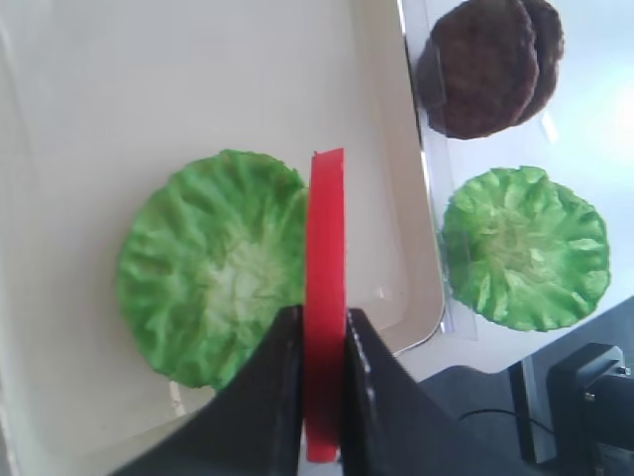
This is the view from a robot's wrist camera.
The distance from the camera to the spot at (534, 406) is 17.6 in.
The vector from the spot at (534, 406) to the spot at (590, 39) has a length of 13.8 in.
The distance between the lens and the spot at (169, 225) is 9.0 in.
Of the spot at (355, 113) and the spot at (590, 39), the more remote from the camera is the spot at (590, 39).
